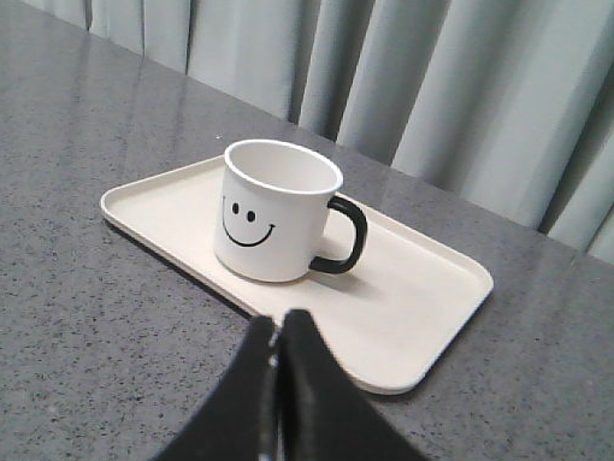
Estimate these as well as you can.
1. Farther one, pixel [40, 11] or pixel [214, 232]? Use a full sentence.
Between pixel [40, 11] and pixel [214, 232], the greater distance from the camera belongs to pixel [40, 11].
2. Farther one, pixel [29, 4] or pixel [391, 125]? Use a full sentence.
Between pixel [29, 4] and pixel [391, 125], the greater distance from the camera belongs to pixel [29, 4].
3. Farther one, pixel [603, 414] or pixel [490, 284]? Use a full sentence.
Between pixel [603, 414] and pixel [490, 284], the greater distance from the camera belongs to pixel [490, 284].
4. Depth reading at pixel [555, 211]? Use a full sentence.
The estimated depth of pixel [555, 211] from the camera is 0.680 meters.
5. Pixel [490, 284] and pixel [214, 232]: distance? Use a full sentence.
A string stretched from pixel [490, 284] to pixel [214, 232] would measure 0.240 meters.
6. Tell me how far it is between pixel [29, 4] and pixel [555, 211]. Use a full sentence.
The direct distance between pixel [29, 4] and pixel [555, 211] works out to 0.927 meters.
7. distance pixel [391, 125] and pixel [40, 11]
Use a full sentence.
From pixel [391, 125] to pixel [40, 11] it is 0.673 meters.
